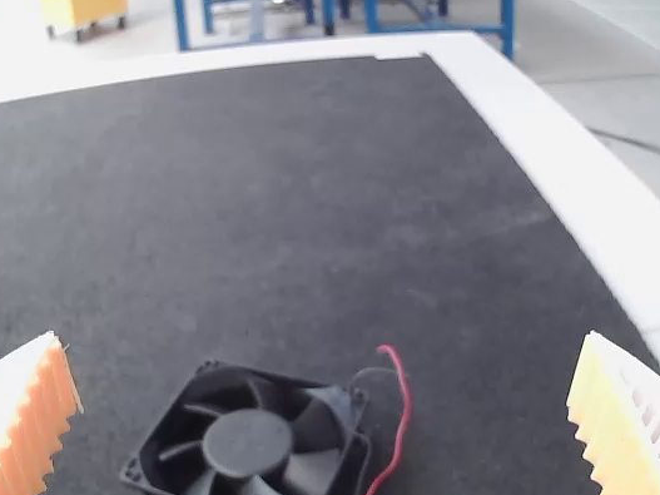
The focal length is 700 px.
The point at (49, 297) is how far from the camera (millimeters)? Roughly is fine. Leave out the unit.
447
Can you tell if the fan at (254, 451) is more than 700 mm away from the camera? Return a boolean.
false
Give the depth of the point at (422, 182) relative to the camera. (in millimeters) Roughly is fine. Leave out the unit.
582
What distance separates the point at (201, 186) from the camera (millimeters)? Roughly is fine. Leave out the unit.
598
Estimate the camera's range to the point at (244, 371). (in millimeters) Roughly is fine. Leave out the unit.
334
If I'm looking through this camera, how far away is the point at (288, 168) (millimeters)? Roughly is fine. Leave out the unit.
618
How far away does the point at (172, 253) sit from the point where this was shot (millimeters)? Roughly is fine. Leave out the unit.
491
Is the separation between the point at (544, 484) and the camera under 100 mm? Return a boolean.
false
